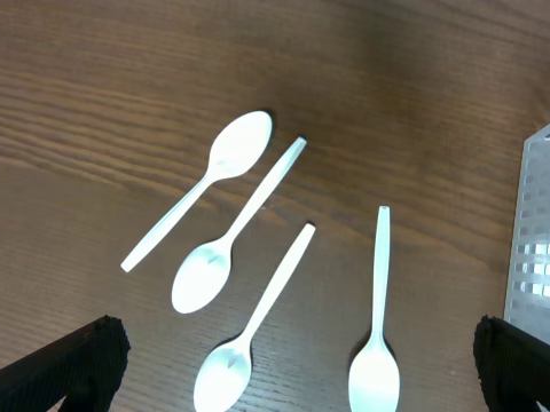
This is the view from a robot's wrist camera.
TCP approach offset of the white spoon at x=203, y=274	0.170 m
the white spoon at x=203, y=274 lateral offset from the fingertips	Left by 0.073 m
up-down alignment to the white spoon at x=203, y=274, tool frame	Down by 0.105 m
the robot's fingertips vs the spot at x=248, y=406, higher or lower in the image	Higher
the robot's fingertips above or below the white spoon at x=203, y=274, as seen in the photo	Below
